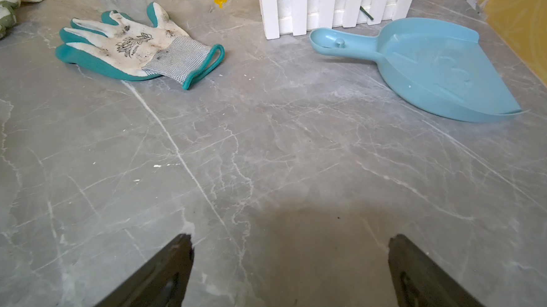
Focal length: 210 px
[request] The teal glove seen at (123, 49), left of the hand or right of it?
(a) right (b) left
[reply] (b)
[request] what's the side-to-side gap from the fingers to the dustpan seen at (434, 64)
(a) right 0.16 metres (b) left 0.16 metres
[reply] (a)
[request] how far till the fingertips are even with the teal glove seen at (123, 49)
(a) 0.21 metres (b) 0.39 metres (c) 0.06 metres (d) 0.11 metres
[reply] (a)
[request] How much further along its pointing direction must the tool tip go to reach the level of the dustpan?
(a) 0.31 metres (b) 0.10 metres (c) 0.06 metres (d) 0.18 metres
[reply] (d)
